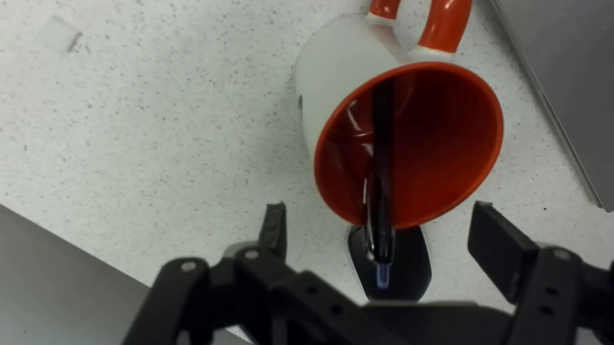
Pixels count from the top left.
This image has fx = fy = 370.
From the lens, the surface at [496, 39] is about twenty-three centimetres away.
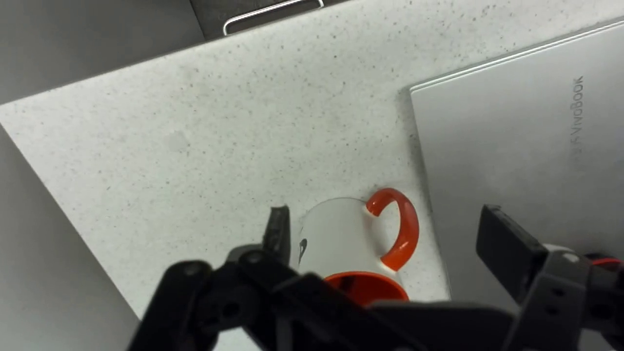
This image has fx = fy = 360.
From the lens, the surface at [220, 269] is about twelve centimetres away.
